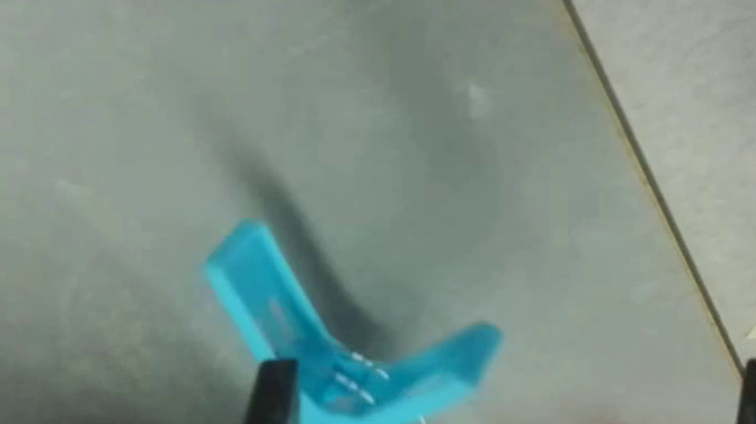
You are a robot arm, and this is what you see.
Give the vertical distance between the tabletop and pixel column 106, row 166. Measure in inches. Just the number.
0.0

